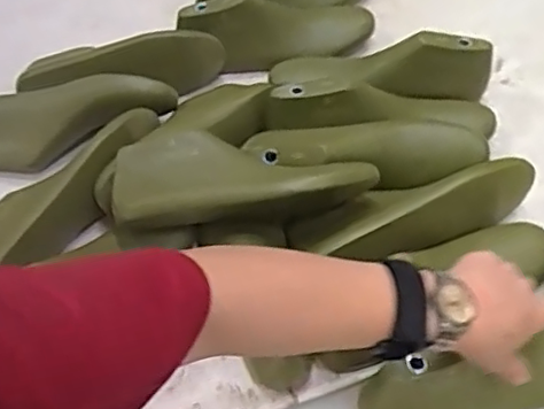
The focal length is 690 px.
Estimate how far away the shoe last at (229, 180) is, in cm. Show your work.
Endpoints: (112, 193), (378, 170)
True span: about 25.8 cm
Span in pixels = sqrt((378 - 112)^2 + (193 - 170)^2) = 267 px
Distance = focal length * true span / span in pixels = 690 * 25.8 / 267 = 66.7 cm
